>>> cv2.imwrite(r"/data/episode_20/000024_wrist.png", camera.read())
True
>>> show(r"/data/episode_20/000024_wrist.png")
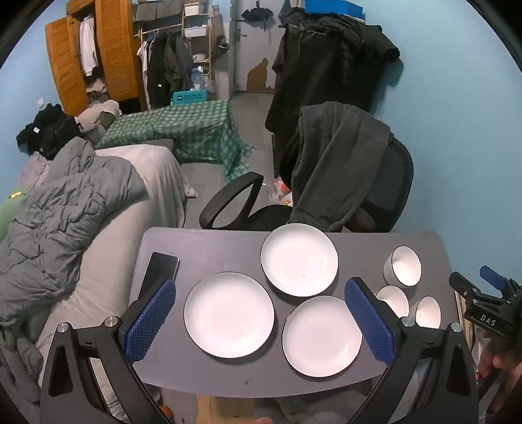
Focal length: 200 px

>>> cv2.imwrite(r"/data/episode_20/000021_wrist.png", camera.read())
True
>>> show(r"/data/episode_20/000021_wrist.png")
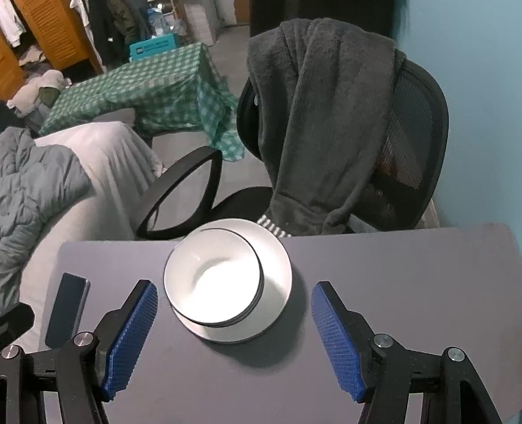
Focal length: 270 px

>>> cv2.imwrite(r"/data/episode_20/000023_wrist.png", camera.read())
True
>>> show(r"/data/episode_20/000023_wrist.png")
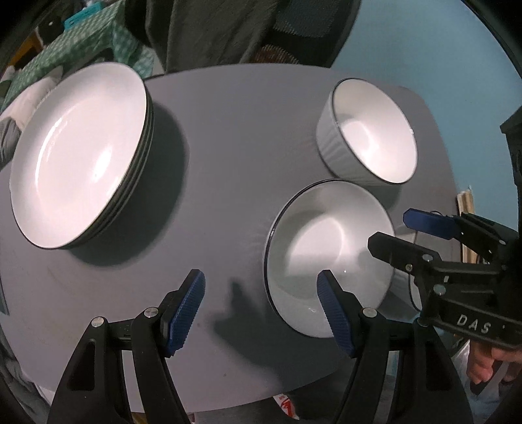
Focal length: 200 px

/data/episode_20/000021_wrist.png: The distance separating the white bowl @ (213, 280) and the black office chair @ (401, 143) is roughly 35.6 cm.
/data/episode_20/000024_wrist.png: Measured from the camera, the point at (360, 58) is 60.4 cm away.
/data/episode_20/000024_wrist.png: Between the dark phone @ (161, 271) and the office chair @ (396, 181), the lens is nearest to the dark phone.
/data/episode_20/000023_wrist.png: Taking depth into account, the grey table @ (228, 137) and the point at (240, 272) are 11.6 cm apart.
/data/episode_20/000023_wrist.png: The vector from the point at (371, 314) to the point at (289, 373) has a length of 15.0 cm.
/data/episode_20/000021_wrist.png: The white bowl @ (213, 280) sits 25.9 cm from the camera.
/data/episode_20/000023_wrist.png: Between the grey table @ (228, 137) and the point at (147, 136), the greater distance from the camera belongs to the grey table @ (228, 137).
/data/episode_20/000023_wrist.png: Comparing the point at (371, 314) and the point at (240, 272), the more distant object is the point at (240, 272).
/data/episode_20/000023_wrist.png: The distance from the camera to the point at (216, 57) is 28.2 cm.
